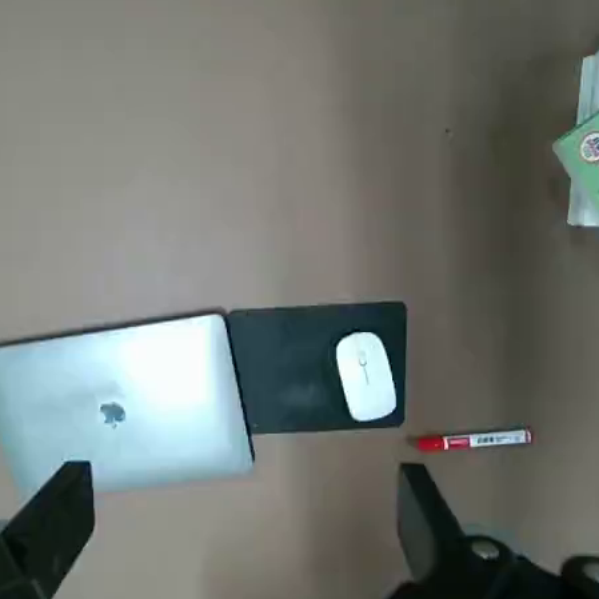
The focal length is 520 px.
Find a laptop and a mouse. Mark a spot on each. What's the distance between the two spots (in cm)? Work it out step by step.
Laptop: pixel (136, 400), depth ~ 62.0 cm
Mouse: pixel (364, 371), depth ~ 59.7 cm
Difference across the image ~ 27.2 cm
Depth difference = 62.0 - 59.7 = 2.3 cm
Straight-line distance = sqrt(difference across the image**2 + depth difference**2) = sqrt(27.2**2 + 2.3**2) = 27.3 cm
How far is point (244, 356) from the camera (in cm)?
61.5
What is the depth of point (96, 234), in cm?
57.5
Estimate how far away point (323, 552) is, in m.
0.701
